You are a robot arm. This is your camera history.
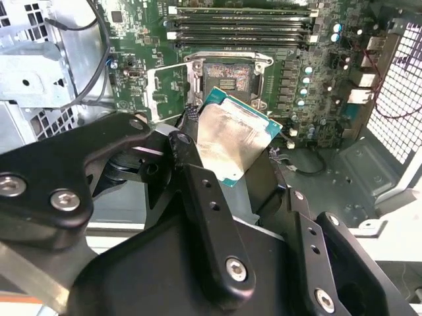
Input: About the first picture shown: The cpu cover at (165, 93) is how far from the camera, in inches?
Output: About 12.8 inches.
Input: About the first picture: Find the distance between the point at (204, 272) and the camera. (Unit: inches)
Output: 2.4 inches from the camera.
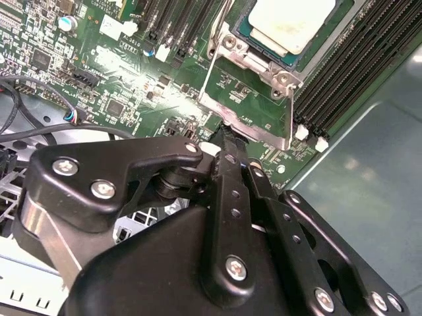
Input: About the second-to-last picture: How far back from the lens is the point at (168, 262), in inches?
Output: I'd say 2.5 inches.
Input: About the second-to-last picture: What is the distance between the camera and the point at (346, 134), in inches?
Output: It's roughly 12.8 inches from the lens.
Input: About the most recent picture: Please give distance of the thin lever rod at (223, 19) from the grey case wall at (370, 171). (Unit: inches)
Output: Estimated: 5.4 inches.
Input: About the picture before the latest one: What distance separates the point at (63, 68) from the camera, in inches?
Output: Approximately 9.2 inches.
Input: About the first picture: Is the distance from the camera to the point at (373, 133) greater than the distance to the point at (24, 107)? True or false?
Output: True.
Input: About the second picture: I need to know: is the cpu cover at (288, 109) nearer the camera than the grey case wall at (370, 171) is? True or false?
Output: False.
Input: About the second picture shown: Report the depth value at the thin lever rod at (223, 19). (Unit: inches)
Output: I'd say 6.6 inches.
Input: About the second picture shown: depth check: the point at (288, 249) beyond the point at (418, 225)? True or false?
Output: False.
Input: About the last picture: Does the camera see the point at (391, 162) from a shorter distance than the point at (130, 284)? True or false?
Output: False.
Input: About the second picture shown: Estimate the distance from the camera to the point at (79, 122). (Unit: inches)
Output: The camera is 7.8 inches from the point at (79, 122).
